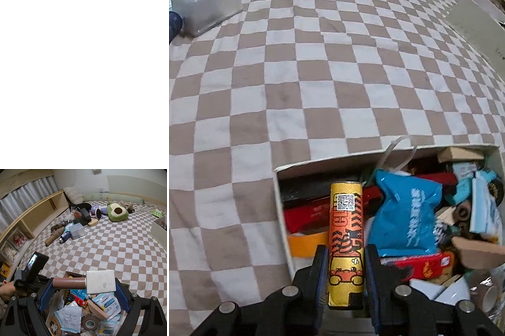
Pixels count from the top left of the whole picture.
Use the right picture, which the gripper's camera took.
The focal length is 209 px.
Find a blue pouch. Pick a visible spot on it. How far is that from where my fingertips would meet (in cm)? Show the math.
Where the fingertips would meet: pixel (344, 252), depth: about 13.1 cm
Blue pouch: pixel (406, 217), depth: about 15.2 cm
Ahead = object depth - fingertip depth = 15.2 - 13.1 = 2.1 cm
Right of the fingertips: about 4.7 cm
Down from the fingertips: about -2.0 cm
Straight-line distance = sqrt(ahead^2 + right^2 + down^2) = sqrt(2.1^2 + 4.7^2 + (-2.0)^2) = 5.5 cm
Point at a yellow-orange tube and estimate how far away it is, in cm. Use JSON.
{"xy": [346, 217], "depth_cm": 12.3}
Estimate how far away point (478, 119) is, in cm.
28.9
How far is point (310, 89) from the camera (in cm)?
21.0
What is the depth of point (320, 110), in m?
0.209
